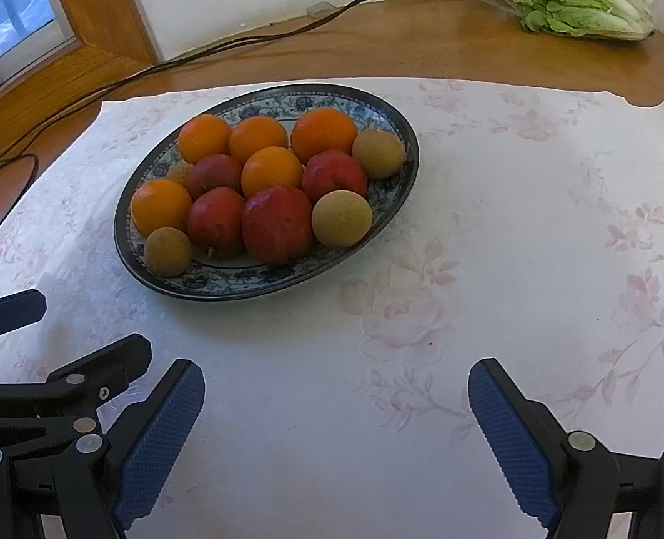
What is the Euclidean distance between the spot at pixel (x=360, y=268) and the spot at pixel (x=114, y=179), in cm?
21.4 cm
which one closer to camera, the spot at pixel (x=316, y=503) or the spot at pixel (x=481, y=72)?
the spot at pixel (x=316, y=503)
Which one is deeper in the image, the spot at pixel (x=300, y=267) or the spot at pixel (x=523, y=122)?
the spot at pixel (x=523, y=122)
